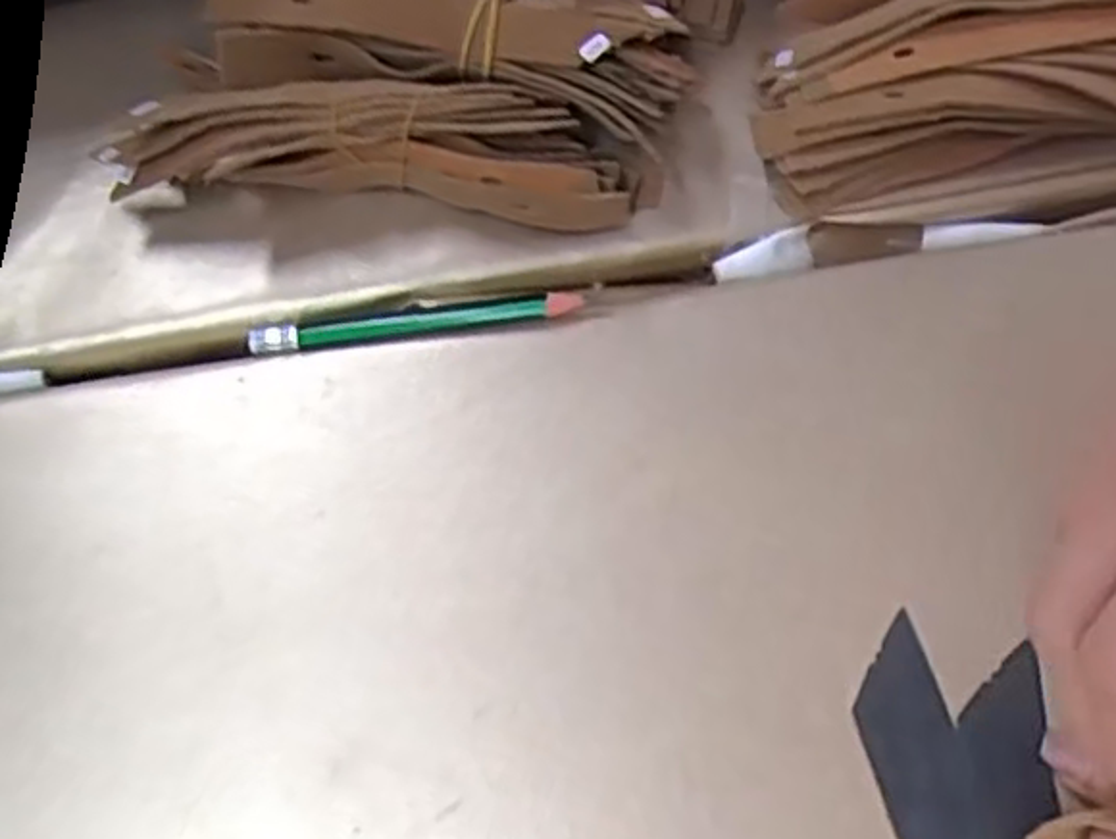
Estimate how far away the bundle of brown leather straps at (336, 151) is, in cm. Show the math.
Edge pixels: (100, 147), (634, 185)
Real size parallel to the image plane ≈ 15.7 cm
Size in pixels = √((634 − 100)² + (185 − 147)²) = 535 px
Focal length ≈ 1180 px
Depth = focal length × real size ÷ size in pixels = 1180 × 15.7 ÷ 535 = 34.6 cm
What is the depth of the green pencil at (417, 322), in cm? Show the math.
Edge pixels: (247, 343), (586, 303)
Real size parallel to the image plane ≈ 10.0 cm
Size in pixels = √((586 − 247)² + (343 − 303)²) = 341 px
Depth = focal length × real size ÷ size in pixels = 1180 × 10.0 ÷ 341 = 34.6 cm
